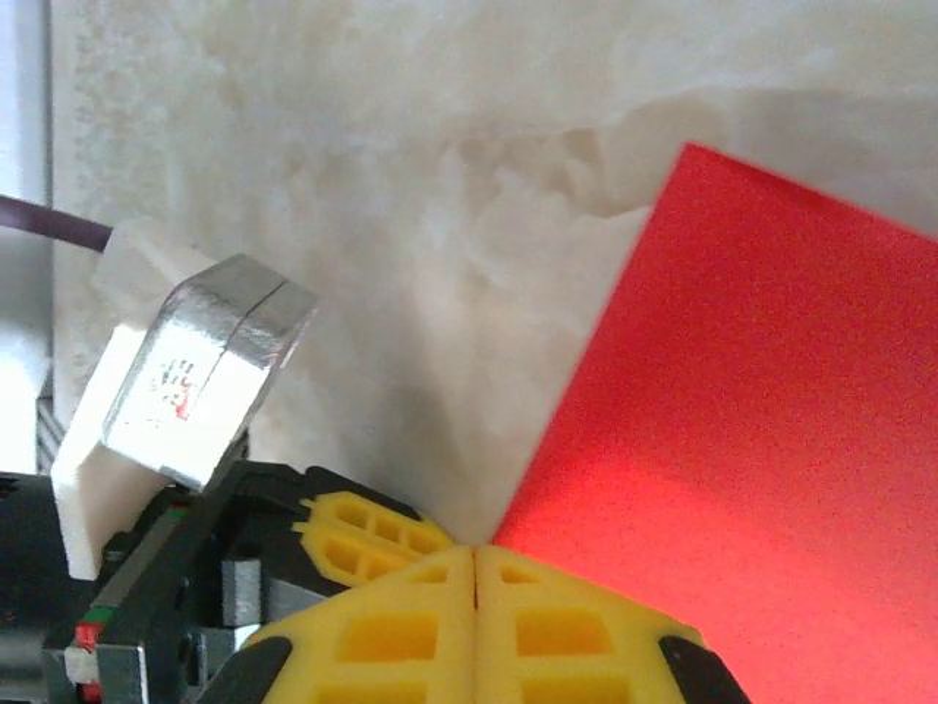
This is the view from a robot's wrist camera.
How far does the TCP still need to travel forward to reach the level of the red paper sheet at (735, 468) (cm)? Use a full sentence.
Only counting the approach direction, the red paper sheet at (735, 468) is forward of the fingertip plane by 3 centimeters.

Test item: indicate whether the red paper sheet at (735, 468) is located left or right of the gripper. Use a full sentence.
To center on the red paper sheet at (735, 468), the arm must translate right.

